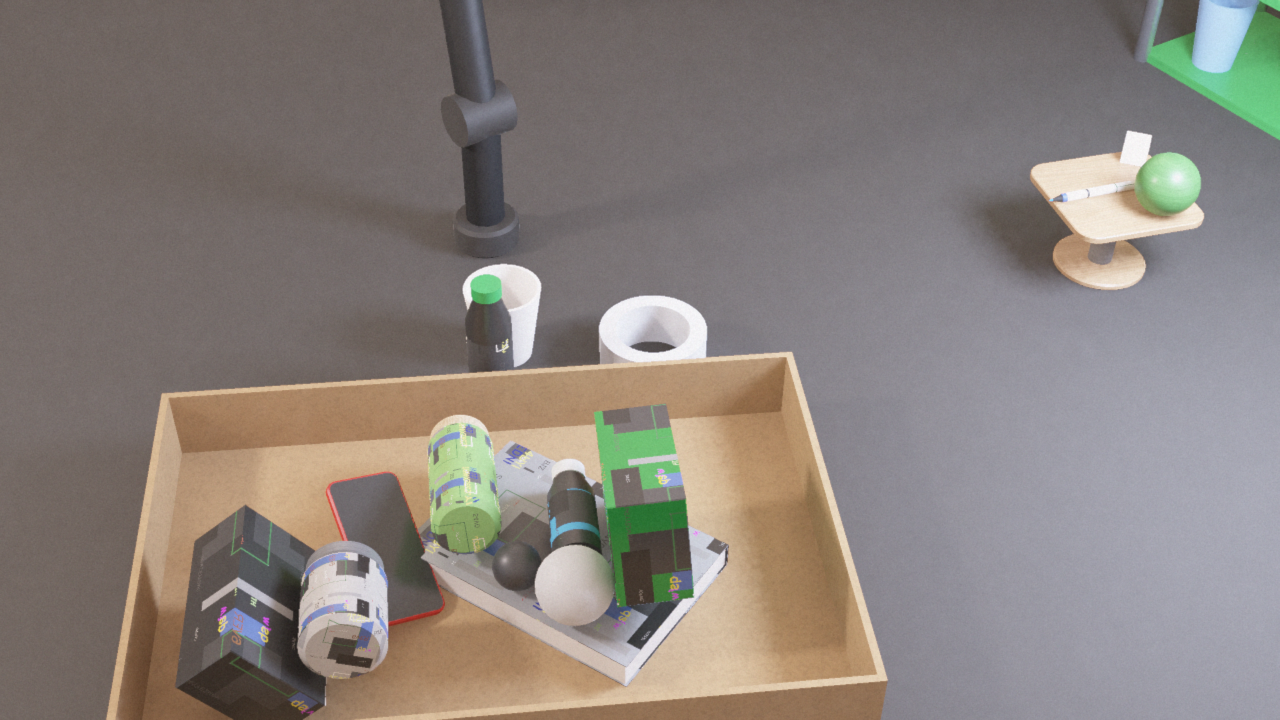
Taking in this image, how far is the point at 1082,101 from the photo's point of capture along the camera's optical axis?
2.043 metres

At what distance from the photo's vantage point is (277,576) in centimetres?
129.5

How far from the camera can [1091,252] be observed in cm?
176.3

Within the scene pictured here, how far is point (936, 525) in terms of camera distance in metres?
1.468

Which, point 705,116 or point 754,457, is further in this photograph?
point 705,116

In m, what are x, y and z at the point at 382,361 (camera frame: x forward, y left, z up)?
(1.635, 0.266, -0.002)

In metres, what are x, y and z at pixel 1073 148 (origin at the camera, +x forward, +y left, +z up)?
(1.959, -0.537, 0.262)

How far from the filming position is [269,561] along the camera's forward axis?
1297 mm

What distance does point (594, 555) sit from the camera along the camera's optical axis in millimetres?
1312

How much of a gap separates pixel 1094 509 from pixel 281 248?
92.1 centimetres

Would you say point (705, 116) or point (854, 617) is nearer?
point (854, 617)

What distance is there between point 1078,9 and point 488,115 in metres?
0.993

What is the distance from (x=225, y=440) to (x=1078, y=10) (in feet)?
4.479

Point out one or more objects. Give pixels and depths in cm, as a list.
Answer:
- box [644,506]: 125.8 cm
- bottle [572,508]: 137.5 cm

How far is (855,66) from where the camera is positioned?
2.104 meters

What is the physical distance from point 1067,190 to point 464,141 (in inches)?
25.73

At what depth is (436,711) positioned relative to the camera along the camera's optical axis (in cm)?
129.7

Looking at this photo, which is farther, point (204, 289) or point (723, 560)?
point (204, 289)
